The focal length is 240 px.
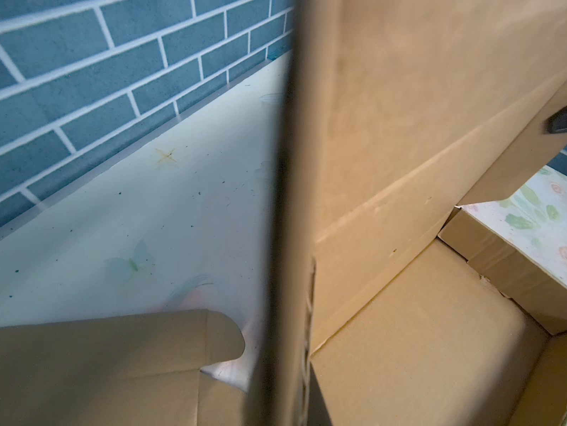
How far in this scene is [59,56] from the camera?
261 mm

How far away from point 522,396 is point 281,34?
686 millimetres

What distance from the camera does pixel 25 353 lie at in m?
0.206

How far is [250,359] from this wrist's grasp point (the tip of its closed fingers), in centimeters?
15.5

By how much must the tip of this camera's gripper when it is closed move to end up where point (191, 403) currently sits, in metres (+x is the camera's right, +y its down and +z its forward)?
(-0.082, 0.095, 0.108)

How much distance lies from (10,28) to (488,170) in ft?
1.476

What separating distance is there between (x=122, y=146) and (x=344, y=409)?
419 mm

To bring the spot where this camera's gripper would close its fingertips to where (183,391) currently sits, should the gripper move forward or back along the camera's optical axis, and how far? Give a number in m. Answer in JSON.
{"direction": "forward", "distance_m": 0.112}

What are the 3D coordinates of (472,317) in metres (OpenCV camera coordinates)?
(0.232, 0.119, 0.270)

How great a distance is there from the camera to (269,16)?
0.496 metres

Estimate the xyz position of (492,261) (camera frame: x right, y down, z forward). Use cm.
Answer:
(27.0, 5.8, 28.8)

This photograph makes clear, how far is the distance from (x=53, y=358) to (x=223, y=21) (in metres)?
0.459

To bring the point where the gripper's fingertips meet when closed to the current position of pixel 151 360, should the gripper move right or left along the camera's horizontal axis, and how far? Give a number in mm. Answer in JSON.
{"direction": "left", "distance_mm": 122}

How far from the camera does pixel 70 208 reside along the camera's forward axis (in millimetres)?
285

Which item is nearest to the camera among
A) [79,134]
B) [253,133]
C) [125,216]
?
[125,216]

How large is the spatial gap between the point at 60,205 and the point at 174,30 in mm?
251

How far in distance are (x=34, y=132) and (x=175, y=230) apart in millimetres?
167

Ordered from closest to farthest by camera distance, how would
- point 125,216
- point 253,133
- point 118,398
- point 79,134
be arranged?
1. point 118,398
2. point 125,216
3. point 79,134
4. point 253,133

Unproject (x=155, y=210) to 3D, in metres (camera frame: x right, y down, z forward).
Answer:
(-0.153, -0.002, 0.297)

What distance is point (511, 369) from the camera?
243 millimetres

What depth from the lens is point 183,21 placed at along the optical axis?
35.1 centimetres

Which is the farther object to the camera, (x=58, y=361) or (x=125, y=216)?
(x=125, y=216)

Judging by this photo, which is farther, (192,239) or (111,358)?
(192,239)

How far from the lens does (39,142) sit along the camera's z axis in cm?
28.0

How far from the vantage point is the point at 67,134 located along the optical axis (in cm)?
29.8

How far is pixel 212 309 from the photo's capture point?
243mm
